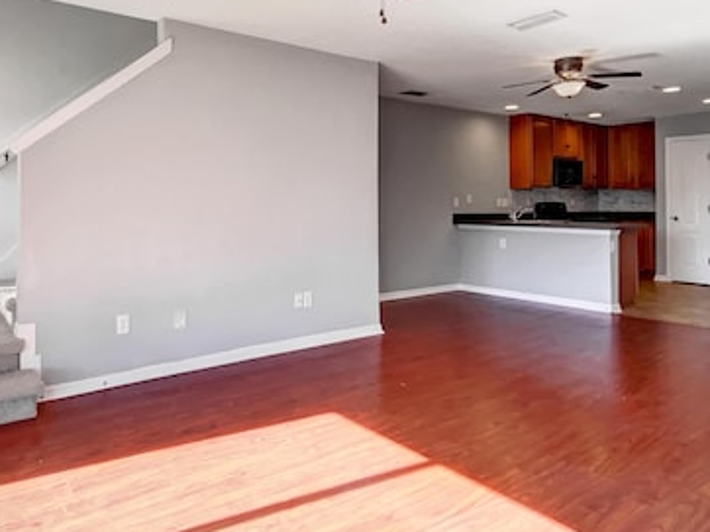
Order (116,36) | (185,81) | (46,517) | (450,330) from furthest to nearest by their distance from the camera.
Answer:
(450,330)
(116,36)
(185,81)
(46,517)

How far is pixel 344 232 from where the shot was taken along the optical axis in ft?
16.0

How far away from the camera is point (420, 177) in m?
7.21

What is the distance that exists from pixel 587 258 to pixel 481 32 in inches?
130

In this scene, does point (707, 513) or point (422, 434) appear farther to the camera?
point (422, 434)

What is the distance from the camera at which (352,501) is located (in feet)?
8.15

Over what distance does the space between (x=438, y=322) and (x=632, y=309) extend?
7.52 feet

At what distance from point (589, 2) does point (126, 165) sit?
320 cm

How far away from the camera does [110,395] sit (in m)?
3.52

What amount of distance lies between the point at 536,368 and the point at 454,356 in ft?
1.98

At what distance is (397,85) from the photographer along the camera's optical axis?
602 cm

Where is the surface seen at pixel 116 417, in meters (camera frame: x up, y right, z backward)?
(-0.86, -1.38, -3.20)

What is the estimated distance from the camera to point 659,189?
8584mm

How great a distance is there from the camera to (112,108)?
3.44 meters

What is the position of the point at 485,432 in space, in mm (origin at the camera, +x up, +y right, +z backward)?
(-858, 668, -3227)

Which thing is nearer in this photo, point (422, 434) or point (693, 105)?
point (422, 434)

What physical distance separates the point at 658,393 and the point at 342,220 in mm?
2497

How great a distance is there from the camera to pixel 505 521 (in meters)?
2.40

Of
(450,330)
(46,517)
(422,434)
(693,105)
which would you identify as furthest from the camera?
(693,105)

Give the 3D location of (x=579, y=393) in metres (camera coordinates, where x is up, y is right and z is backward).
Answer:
(-0.77, 1.39, -3.87)

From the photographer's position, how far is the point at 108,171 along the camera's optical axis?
137 inches

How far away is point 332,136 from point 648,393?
286cm

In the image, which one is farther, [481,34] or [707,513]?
[481,34]
